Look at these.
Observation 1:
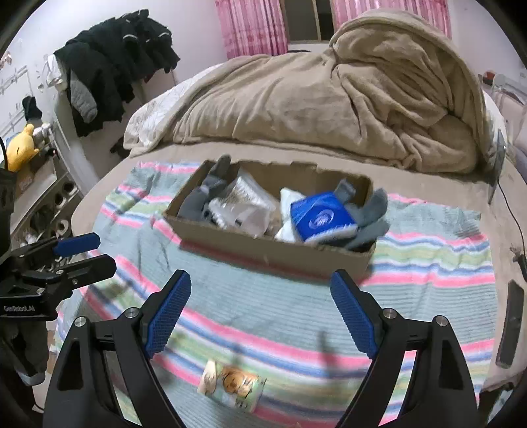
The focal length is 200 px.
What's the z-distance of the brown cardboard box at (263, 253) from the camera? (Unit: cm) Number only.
21.9

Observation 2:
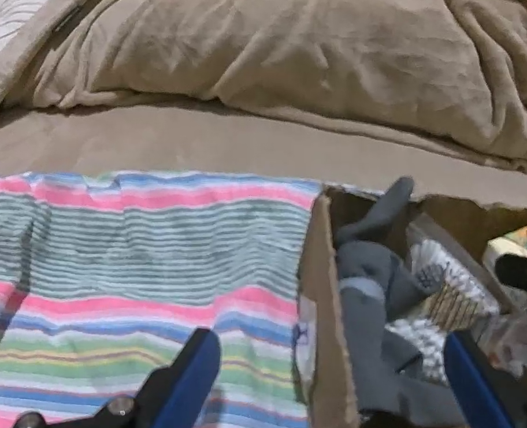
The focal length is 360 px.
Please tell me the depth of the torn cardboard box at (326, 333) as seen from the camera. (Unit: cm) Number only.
13.5

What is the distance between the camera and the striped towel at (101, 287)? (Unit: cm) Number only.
21.2

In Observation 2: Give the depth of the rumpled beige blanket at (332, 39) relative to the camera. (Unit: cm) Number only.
34.1

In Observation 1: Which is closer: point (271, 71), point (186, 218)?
point (186, 218)

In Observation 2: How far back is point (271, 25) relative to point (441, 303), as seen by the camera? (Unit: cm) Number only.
17.6

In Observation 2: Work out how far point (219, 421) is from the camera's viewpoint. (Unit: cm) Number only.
13.5

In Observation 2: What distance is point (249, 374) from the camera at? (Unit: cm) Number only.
15.8

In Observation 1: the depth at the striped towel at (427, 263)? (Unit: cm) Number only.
18.7

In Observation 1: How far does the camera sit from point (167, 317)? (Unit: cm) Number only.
7.6

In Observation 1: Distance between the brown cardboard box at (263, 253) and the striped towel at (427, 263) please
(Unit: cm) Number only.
21.4

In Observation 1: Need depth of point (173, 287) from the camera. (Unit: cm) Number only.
9.0

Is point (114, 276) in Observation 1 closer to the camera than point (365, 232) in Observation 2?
no

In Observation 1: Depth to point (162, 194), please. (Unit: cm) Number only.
41.0

